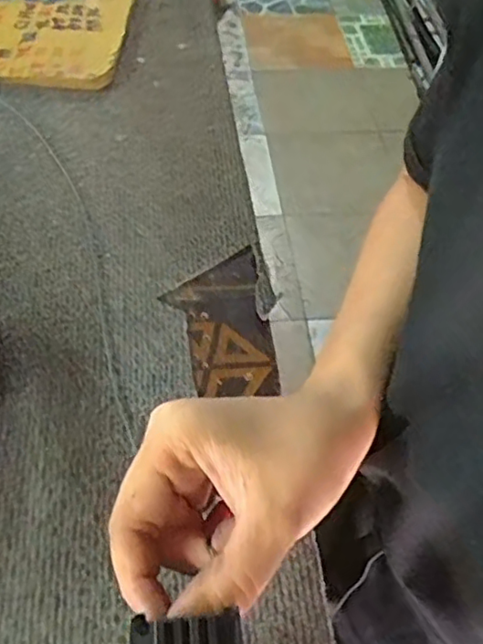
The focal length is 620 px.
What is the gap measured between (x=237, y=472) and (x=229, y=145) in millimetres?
340

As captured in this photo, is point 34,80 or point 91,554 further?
point 34,80

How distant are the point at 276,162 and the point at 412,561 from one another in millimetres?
2064

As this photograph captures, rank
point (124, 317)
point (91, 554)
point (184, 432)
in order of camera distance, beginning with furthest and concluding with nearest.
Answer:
1. point (124, 317)
2. point (91, 554)
3. point (184, 432)

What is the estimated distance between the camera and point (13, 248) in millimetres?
416

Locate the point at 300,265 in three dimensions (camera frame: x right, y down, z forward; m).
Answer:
(0.190, -0.182, 2.011)

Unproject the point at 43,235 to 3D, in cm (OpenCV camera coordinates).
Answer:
(-13.9, -6.1, 42.7)

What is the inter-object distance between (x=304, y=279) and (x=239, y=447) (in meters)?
1.76

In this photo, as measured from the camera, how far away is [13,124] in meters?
0.50

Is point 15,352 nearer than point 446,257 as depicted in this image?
No

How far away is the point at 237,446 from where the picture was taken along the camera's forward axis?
0.23 meters

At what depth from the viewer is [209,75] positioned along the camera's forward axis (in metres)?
0.56

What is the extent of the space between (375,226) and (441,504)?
0.20m

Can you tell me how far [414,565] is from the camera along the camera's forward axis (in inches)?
10.96

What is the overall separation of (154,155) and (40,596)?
0.33m

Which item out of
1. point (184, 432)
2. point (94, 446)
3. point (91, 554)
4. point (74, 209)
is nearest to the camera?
point (184, 432)

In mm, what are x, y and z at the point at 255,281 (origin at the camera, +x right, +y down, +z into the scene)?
(9, -27, 426)

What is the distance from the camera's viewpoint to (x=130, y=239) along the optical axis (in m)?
0.44

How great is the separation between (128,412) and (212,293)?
107 mm

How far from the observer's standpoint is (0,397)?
34.6cm

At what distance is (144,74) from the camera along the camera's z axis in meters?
0.56

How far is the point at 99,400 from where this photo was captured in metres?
0.35

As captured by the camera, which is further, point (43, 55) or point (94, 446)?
point (43, 55)
